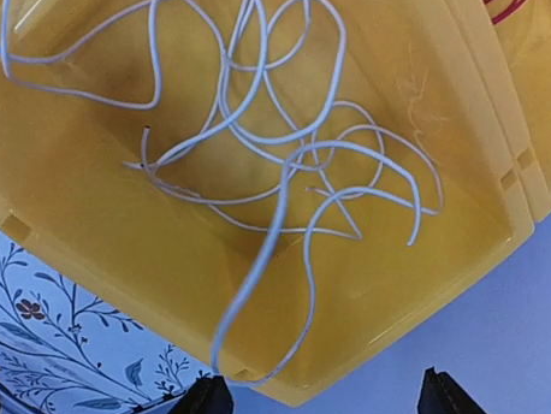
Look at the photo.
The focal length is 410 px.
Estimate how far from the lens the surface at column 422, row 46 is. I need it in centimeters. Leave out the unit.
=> 9.9
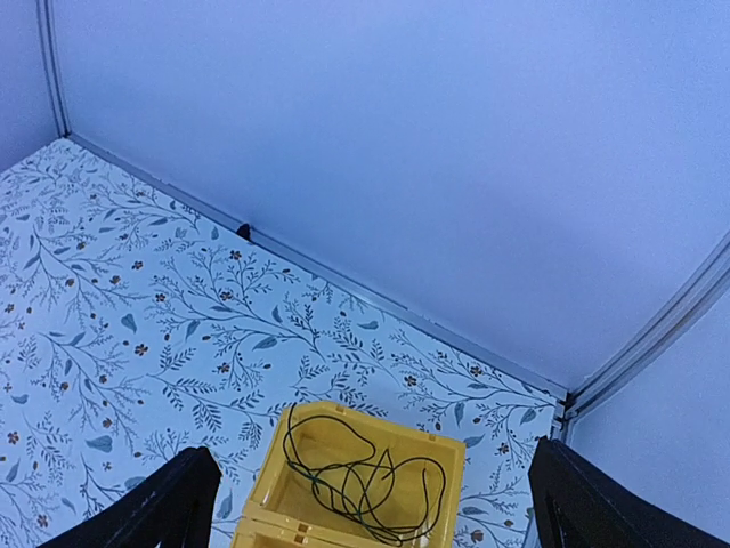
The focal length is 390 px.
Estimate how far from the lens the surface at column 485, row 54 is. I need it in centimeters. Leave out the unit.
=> 30.8
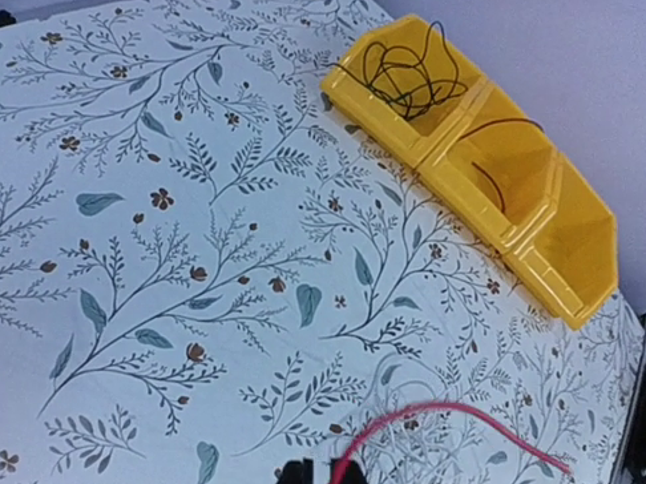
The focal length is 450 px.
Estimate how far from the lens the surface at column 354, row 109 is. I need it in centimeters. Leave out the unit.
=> 40.9
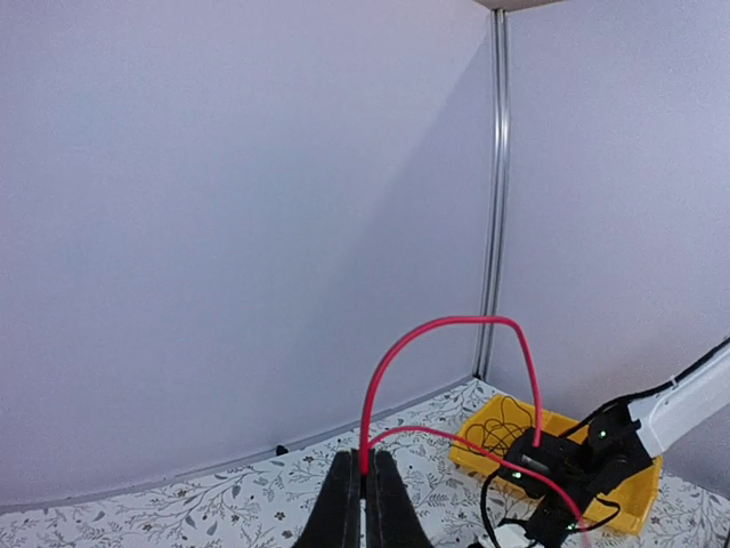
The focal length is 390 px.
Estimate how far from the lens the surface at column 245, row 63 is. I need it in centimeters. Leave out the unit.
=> 52.6
